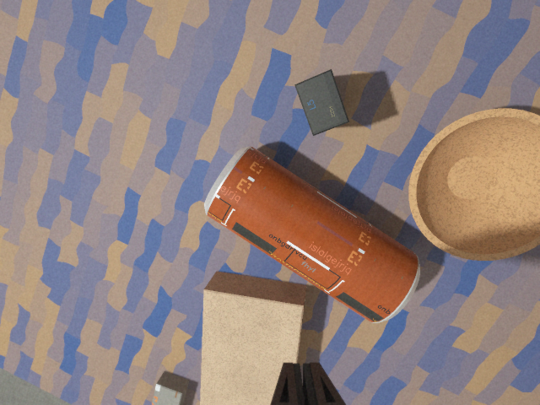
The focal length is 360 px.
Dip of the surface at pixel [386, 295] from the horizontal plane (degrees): 6 degrees
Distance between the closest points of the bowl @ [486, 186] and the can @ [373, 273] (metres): 0.013m
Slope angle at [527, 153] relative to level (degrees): 48 degrees
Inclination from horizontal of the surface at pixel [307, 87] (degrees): 0 degrees
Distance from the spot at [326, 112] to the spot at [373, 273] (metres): 0.095m
